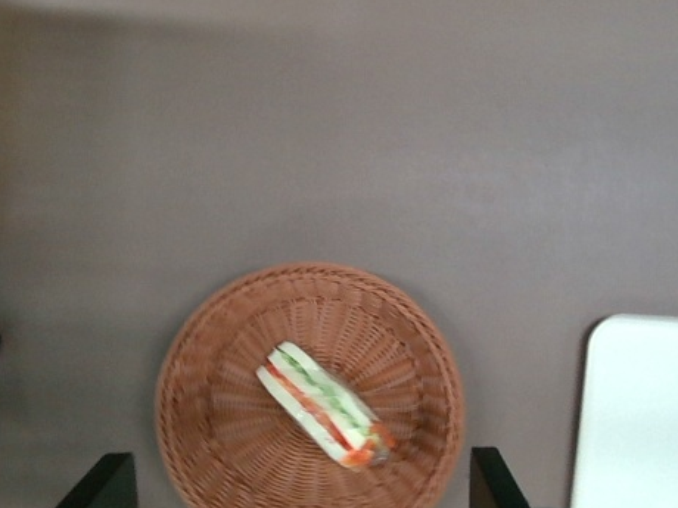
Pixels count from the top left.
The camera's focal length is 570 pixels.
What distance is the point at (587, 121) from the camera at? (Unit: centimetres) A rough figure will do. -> 58
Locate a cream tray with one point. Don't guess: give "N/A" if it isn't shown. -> (671, 402)
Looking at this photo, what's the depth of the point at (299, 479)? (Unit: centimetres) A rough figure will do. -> 59
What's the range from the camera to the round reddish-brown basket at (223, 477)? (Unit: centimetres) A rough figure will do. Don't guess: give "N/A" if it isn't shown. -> 58
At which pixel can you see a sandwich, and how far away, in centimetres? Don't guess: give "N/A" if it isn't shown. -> (329, 405), 50 cm
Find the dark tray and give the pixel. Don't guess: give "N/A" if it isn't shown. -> N/A
